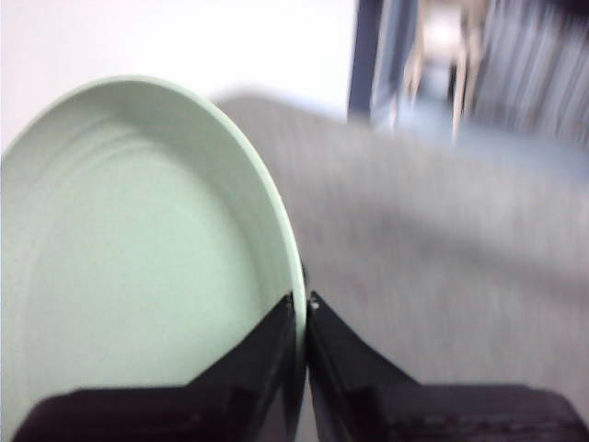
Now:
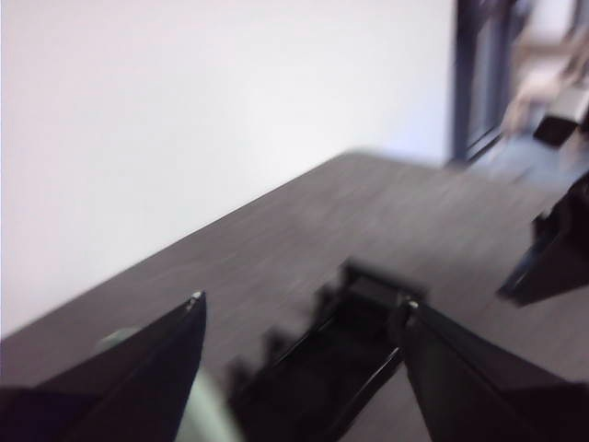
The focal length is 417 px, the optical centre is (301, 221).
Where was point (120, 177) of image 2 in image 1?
out of view
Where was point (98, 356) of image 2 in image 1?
on the gripper
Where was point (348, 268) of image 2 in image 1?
hidden
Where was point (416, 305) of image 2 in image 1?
on the gripper
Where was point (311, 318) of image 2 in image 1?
hidden
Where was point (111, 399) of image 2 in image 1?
on the gripper
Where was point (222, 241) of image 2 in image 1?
hidden
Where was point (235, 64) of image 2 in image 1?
out of view
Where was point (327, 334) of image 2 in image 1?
hidden
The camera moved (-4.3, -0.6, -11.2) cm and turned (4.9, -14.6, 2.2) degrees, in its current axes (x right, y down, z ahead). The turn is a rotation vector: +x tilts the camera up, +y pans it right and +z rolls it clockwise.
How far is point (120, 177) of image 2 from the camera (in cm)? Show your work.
Same point in image 1: out of view, so can't triangulate
Depth by eye ≈ 69.8 cm
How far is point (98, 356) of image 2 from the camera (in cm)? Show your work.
Same point in image 1: it moves with the camera, so can't triangulate
Depth by eye ≈ 9.2 cm
